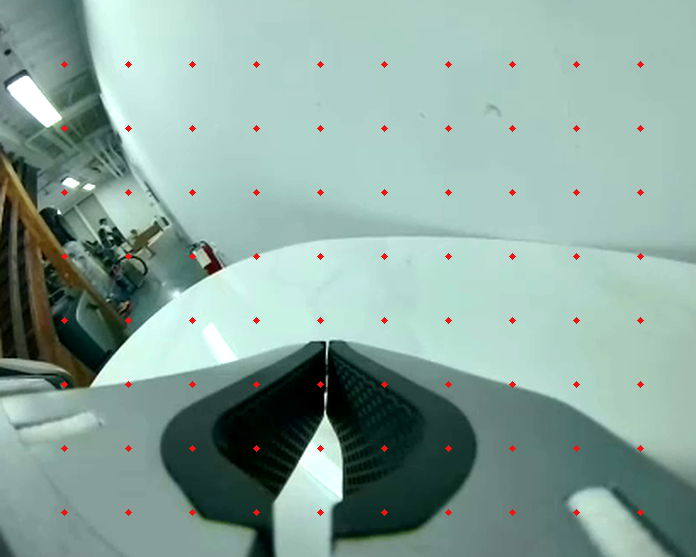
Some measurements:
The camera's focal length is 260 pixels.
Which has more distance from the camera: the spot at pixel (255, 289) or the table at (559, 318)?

spot at pixel (255, 289)

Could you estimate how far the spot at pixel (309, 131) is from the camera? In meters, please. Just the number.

0.284

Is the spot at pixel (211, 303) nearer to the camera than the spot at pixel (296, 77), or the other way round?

spot at pixel (296, 77)

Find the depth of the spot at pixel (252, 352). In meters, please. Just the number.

0.275

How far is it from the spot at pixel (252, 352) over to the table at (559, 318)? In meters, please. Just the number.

0.283

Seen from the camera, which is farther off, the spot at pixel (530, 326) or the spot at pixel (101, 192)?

spot at pixel (101, 192)

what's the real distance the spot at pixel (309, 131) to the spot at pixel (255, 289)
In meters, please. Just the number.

0.236

